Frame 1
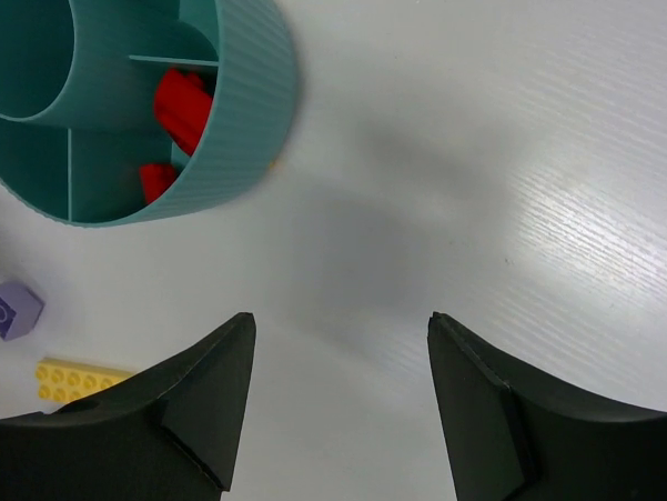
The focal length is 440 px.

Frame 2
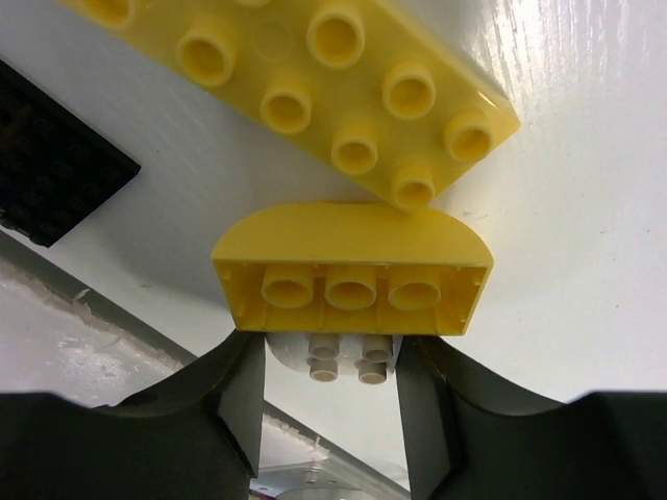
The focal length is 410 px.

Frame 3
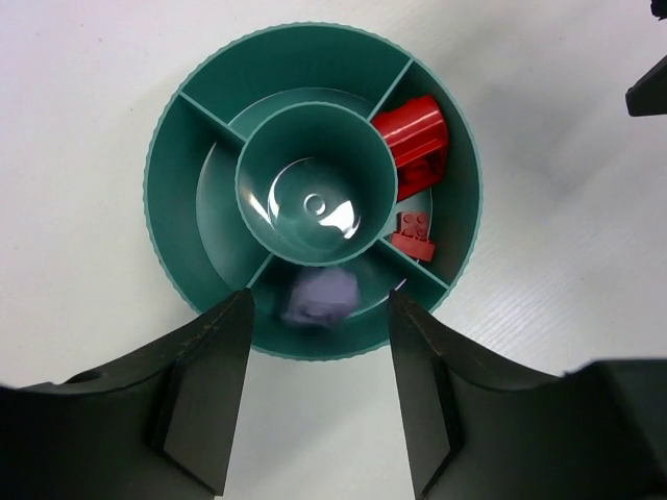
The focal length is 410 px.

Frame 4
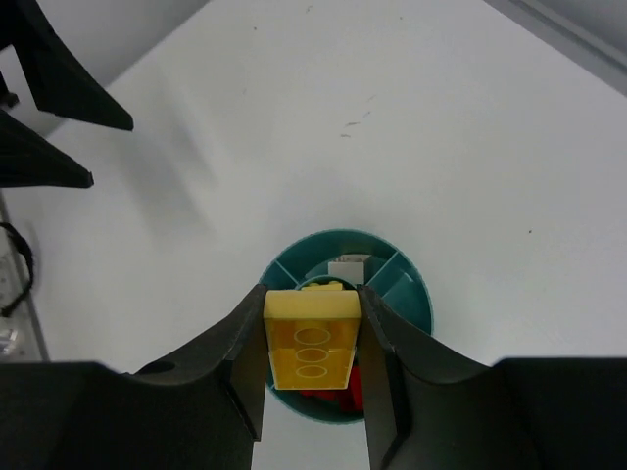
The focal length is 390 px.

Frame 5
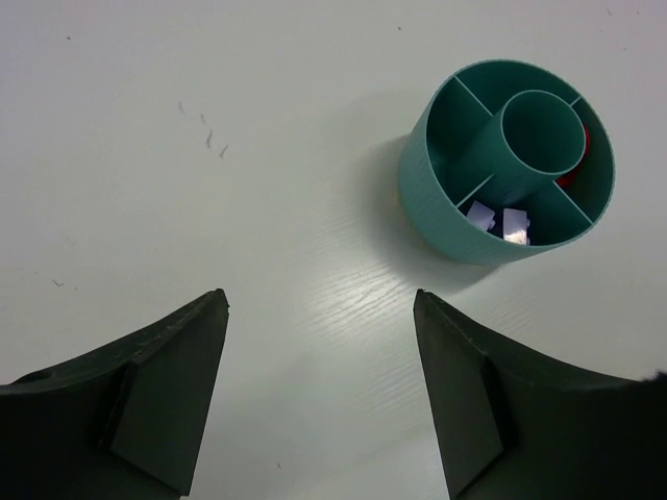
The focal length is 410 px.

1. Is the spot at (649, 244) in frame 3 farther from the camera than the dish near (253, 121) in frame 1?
yes
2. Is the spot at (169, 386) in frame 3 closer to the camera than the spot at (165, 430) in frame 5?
yes
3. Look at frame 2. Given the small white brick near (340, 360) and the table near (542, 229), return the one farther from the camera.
the small white brick
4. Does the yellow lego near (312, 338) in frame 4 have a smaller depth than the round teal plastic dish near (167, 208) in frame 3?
yes
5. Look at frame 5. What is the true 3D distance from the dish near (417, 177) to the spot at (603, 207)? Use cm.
about 13.6 cm
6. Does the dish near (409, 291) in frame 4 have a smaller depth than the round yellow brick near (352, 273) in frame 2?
no
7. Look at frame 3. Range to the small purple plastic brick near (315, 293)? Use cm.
about 20.6 cm
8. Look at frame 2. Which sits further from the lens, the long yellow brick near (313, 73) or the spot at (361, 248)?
the spot at (361, 248)
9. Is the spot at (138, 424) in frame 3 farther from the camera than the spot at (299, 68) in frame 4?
no
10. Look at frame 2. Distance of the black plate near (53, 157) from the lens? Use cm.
about 9.6 cm
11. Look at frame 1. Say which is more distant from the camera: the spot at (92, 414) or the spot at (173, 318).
the spot at (173, 318)
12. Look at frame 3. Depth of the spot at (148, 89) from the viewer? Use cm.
about 26.6 cm
